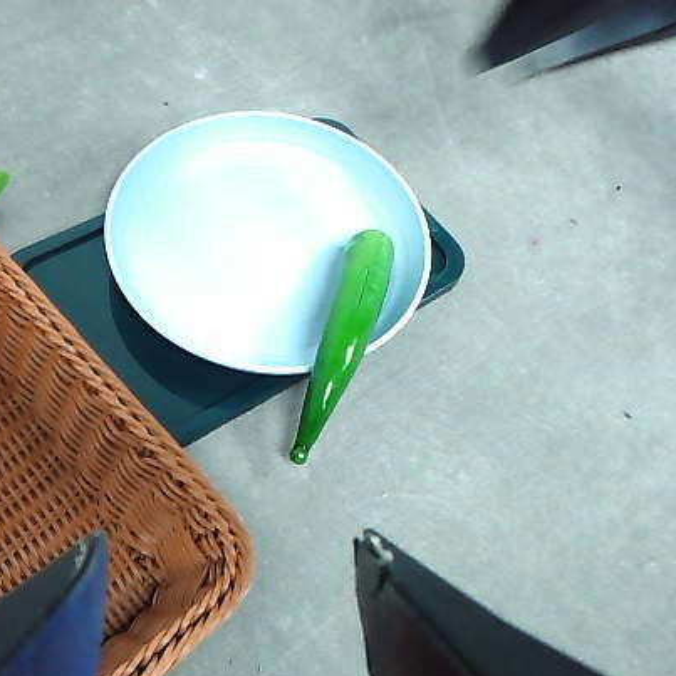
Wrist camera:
> Could you estimate how far the basket @ 26,452 is from the camera?
0.405 m.
> How far forward must the end effector still travel before its fingertips draw level with the long glossy green chili pepper @ 368,252?
0.345 m.
> I need to line up with the basket @ 26,452. How far sideways?
0.111 m to the left.
> Gripper aimed at the long glossy green chili pepper @ 368,252, within 0.05 m?
No.
